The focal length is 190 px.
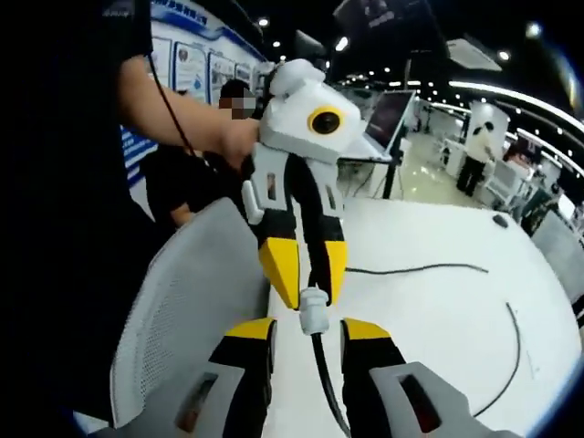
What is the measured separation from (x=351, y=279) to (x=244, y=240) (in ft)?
0.708

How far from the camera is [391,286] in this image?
33.6 centimetres

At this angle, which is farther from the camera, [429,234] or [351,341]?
[429,234]

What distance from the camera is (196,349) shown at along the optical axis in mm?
191

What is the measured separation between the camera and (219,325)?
239mm

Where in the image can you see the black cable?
[321,366]

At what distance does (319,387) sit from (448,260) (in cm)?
41.6

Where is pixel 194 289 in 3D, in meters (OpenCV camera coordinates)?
(-0.144, 0.086, 0.224)

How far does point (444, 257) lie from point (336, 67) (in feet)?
18.694

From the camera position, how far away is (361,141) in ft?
2.227

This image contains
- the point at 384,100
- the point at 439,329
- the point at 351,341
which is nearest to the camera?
the point at 351,341

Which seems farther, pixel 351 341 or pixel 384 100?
pixel 384 100

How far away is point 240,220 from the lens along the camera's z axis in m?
0.340

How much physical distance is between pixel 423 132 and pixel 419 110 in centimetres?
73.4

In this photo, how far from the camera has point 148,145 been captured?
1065mm

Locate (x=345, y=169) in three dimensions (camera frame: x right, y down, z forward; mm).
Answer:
(649, -832, 2666)

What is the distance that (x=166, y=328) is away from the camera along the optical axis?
16.6 cm

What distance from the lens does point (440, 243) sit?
431 mm
